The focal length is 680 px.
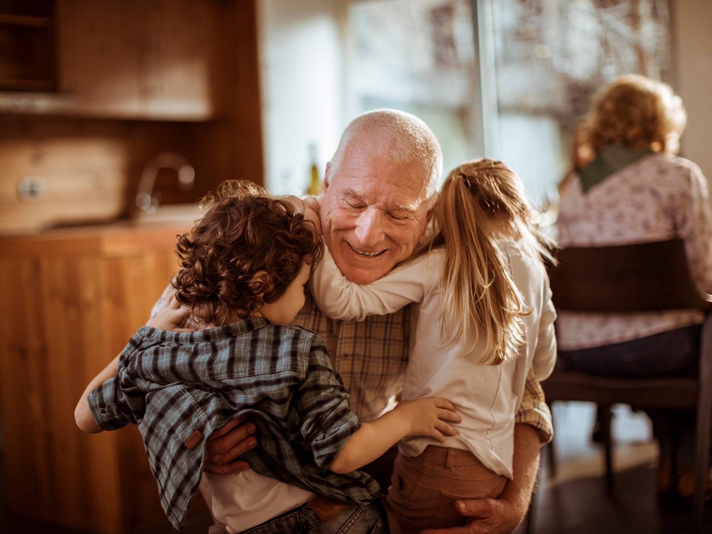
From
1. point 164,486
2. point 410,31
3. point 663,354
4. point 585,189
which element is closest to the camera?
point 164,486

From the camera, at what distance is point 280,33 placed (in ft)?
15.1

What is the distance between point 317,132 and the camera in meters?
4.84

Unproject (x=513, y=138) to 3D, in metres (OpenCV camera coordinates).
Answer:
(1.04, -0.84, 4.46)

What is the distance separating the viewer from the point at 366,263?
1244 mm

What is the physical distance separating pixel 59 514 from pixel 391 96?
11.8 feet

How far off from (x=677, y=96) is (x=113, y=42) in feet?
10.4

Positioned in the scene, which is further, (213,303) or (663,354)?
(663,354)

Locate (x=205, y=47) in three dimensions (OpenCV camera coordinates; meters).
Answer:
(-1.02, -1.49, 4.61)

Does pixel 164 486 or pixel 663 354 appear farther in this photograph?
pixel 663 354

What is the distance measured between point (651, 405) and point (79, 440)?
6.46 feet

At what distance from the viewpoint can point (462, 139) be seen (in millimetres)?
4652

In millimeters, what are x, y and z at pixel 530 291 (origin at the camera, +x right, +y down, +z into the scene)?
(325, 46, 1261)

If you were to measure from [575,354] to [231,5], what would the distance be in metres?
3.54

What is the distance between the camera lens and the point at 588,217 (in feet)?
8.20

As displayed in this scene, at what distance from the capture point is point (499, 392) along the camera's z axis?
1.22 metres

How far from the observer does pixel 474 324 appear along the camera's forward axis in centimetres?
118

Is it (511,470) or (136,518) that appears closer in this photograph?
(511,470)

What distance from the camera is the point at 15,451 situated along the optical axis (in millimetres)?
2721

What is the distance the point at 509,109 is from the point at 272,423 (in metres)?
3.82

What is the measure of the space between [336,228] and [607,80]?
10.7 ft

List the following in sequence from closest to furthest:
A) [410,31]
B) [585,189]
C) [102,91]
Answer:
[585,189]
[102,91]
[410,31]

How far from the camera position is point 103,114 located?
4055mm
